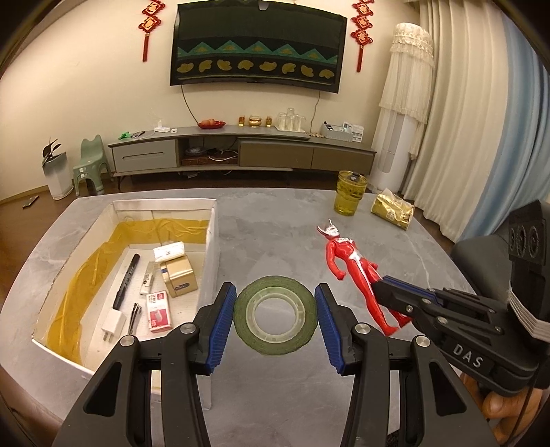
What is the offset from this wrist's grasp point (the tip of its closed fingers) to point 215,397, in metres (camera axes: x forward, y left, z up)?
(0.075, 0.078, -0.179)

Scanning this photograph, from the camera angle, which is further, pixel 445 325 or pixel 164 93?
pixel 164 93

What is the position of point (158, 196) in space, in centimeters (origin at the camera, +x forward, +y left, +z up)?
(58.2, 36.5, 11.4)

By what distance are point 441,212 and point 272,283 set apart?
6.601ft

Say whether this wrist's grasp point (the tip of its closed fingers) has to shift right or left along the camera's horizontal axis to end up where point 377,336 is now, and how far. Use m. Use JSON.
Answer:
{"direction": "right", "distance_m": 0.040}

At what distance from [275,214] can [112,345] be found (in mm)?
476

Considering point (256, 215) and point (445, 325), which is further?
point (256, 215)

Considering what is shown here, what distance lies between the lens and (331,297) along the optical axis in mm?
101

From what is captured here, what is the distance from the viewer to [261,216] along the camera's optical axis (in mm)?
543

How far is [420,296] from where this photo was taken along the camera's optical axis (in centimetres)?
11.9

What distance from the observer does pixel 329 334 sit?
8.5 cm

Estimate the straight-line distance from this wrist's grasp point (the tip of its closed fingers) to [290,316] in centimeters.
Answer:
21.9

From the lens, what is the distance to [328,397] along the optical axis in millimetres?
217

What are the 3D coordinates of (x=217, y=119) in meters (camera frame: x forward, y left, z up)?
(1.625, 0.507, 1.001)

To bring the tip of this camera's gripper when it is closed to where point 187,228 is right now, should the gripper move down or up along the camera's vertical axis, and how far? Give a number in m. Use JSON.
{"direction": "up", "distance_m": 0.045}

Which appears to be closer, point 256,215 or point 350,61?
point 256,215

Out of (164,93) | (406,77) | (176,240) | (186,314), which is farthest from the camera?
(164,93)

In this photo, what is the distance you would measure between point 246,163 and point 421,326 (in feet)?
5.30

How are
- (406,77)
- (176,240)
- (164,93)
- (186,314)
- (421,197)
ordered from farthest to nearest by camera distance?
1. (421,197)
2. (164,93)
3. (406,77)
4. (176,240)
5. (186,314)

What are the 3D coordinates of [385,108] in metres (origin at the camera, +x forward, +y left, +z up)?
(1.450, -0.984, 1.110)

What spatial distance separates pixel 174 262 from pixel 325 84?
6.044 feet

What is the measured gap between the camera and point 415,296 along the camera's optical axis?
0.397 ft

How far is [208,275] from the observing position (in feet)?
0.84

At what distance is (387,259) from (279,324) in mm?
310

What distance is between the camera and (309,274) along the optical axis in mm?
400

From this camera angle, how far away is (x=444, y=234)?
4.644 feet

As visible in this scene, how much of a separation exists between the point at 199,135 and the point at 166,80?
2.309ft
